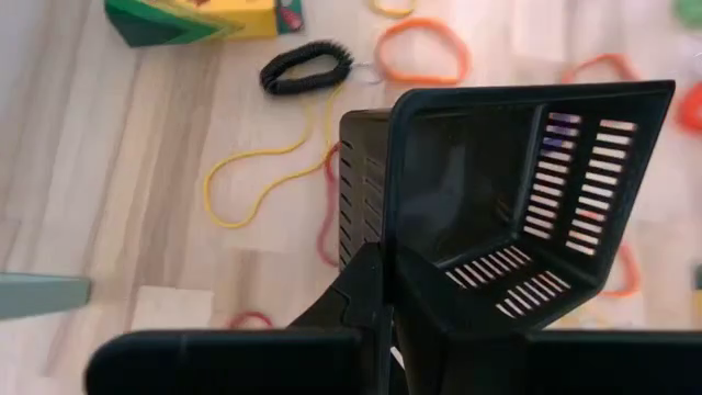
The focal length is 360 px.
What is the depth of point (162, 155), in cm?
21.8
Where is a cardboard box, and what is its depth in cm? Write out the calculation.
Pixel: (155, 22)
Opposite edges: (112, 23), (303, 23)
Span in pixels = 303 - 112 = 191 px
True span ≈ 11.6 cm
Depth = focal length · true span / span in pixels = 360 · 11.6 / 191 = 21.9 cm
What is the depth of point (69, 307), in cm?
19.4
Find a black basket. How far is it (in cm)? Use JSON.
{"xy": [490, 171], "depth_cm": 20.9}
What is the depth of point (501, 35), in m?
0.26
